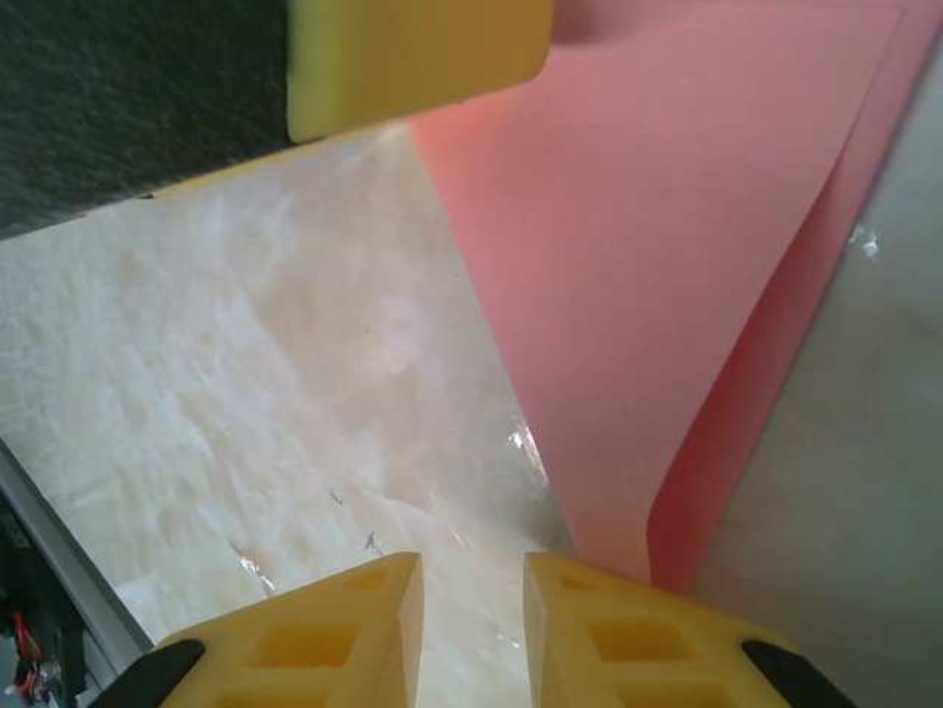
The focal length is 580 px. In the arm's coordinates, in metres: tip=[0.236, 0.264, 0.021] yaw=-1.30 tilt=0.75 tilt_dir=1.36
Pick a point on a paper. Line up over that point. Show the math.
Paper: at (663, 251)
Where the gripper would land: (521, 551)
Offset right in the picture ≈ 0.025 m
Offset up in the picture ≈ 0.051 m
Picture right, in the arm's axes = (cos(yaw), sin(yaw)) = (cos(-1.30), sin(-1.30)) = (0.267, -0.964)
Picture up, in the arm's axes = (-sin(yaw), cos(yaw)) = (0.964, 0.267)
Move = offset right · picture right + offset up · picture up = 0.025 · (0.267, -0.964) + 0.051 · (0.964, 0.267) = (0.056, -0.010) m
New position = tip + move = (0.236, 0.264) + (0.056, -0.010) = (0.292, 0.254) m
Length of the move = √(0.056² + (-0.010)²) = 0.057 m
Lined up before moving (within 0.02 m)? 0.057 ≥ 0.02, so no
